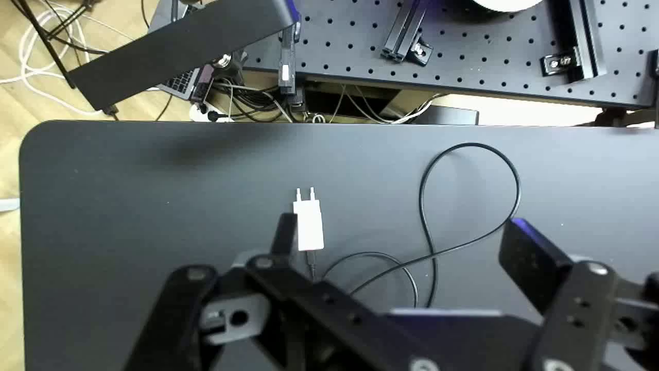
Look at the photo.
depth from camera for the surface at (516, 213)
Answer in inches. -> Maybe 21.2 in.
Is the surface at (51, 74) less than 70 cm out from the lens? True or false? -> false
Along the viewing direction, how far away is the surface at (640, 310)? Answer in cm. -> 11.1 cm from the camera.
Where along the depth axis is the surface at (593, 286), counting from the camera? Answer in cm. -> The depth is 10.3 cm.
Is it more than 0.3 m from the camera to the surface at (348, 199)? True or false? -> true
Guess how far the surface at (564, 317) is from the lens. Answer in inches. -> That's 3.4 in.
